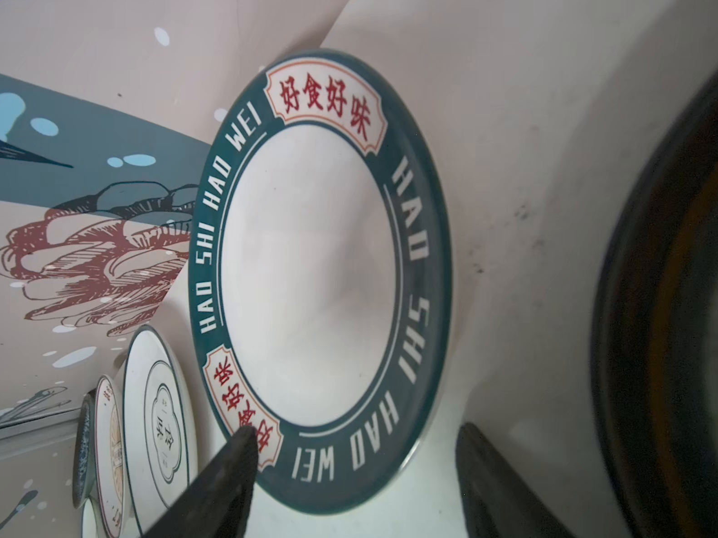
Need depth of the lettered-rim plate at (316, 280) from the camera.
Approximately 14.0cm.
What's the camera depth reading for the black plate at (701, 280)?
I'd estimate 5.3cm.
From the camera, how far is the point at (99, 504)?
Maybe 40.6cm.
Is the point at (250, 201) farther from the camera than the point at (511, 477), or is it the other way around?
The point at (250, 201), I'd say.
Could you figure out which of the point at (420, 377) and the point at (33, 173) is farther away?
My answer is the point at (33, 173).
